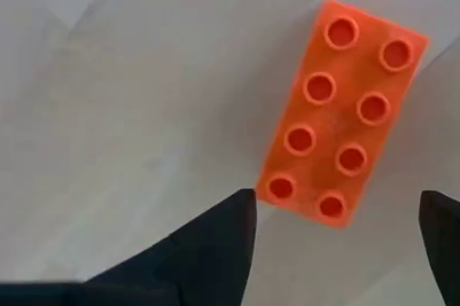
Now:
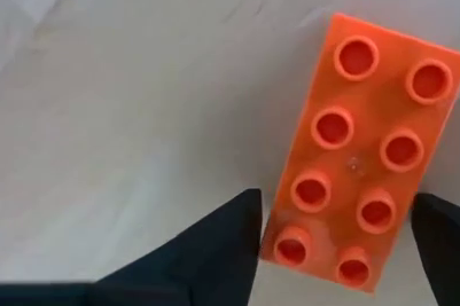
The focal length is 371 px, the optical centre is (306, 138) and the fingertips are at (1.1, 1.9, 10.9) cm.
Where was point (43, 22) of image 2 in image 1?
[75, 28]
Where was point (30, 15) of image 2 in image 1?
[64, 22]
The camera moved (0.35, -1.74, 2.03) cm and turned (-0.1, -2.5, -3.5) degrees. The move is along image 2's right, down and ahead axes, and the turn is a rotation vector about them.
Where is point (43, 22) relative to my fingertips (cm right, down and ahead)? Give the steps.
Match in image 1: (75, 28)
Lens distortion: small
Corrected for the turn = (75, 28) rotated by (0.1, 2.5, 3.5) degrees = (104, 17)
Disparity in x = 104 - 43 = 61 px
Pixels from centre = 104 - 306 = -202 px
Depth = (focal length * move right - pixels from centre * move ahead) / disparity = (371 * 0.35 - (-202) * 2.03) / 61 = (129.85 - (-410.06)) / 61 = 539.91 / 61 = 8.9 cm
Right of the camera = (x - centre x) * depth / focal length = (43 - 306) * 8.9 / 371 = -6.3 cm
Down from the camera = (y - centre y) * depth / focal length = (22 - 138) * 8.9 / 371 = -2.8 cm
Offset = (right, down, depth) - fingertips = (-6.3, -2.8, 8.9) - (1.1, 1.9, 10.9) = (-7.4, -4.7, -2.0) cm
Is that point where the fingertips would close? no
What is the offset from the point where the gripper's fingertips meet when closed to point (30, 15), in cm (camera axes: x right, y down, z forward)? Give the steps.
Match in image 1: (64, 22)
Lens distortion: small
Corrected for the turn = (64, 22) rotated by (0.1, 2.5, 3.5) degrees = (94, 11)
Disparity in x = 94 - 30 = 64 px
Pixels from centre = 94 - 306 = -212 px
Depth = (focal length * move right - pixels from centre * move ahead) / disparity = (371 * 0.35 - (-212) * 2.03) / 64 = (129.85 - (-430.36)) / 64 = 560.21 / 64 = 8.8 cm
Right of the camera = (x - centre x) * depth / focal length = (30 - 306) * 8.8 / 371 = -6.5 cm
Down from the camera = (y - centre y) * depth / focal length = (15 - 138) * 8.8 / 371 = -2.9 cm
Offset = (right, down, depth) - fingertips = (-6.5, -2.9, 8.8) - (1.1, 1.9, 10.9) = (-7.6, -4.8, -2.1) cm
Is that point where the fingertips would close? no
